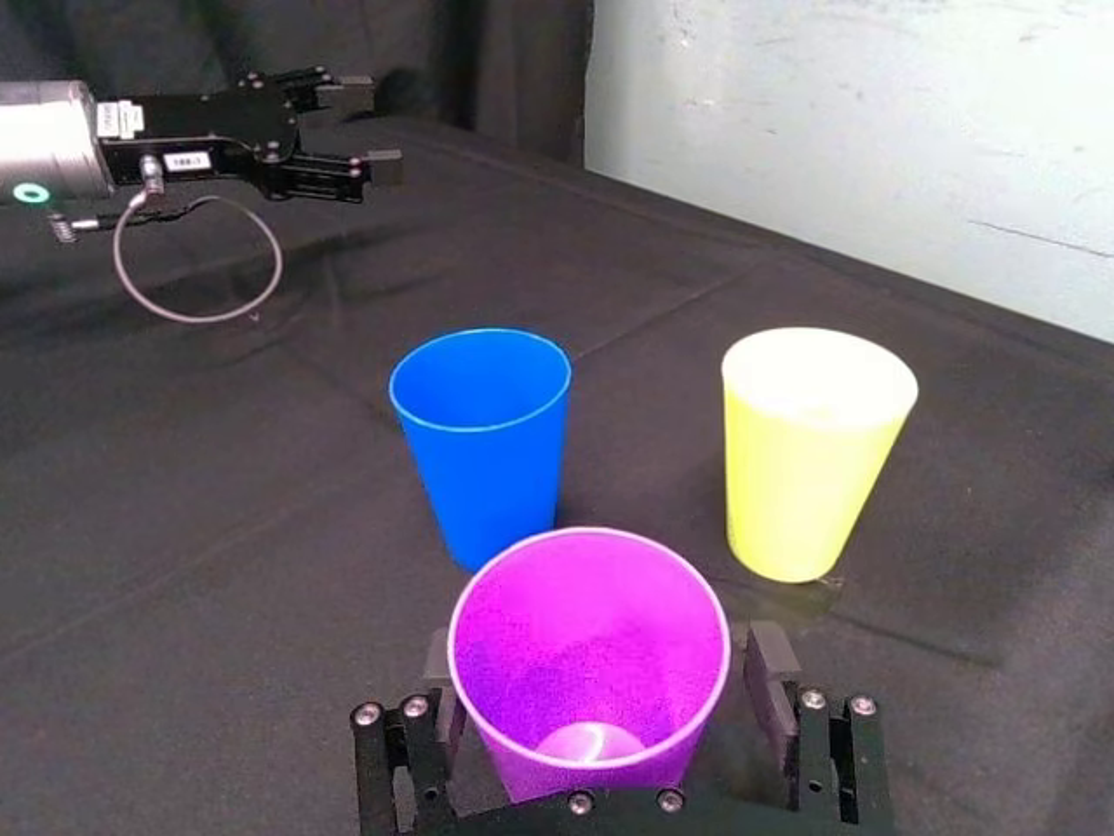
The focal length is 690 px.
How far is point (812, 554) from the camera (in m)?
0.25
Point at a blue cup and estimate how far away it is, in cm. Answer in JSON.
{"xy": [477, 396], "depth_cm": 27.7}
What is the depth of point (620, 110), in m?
0.95
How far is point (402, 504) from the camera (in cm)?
30.8
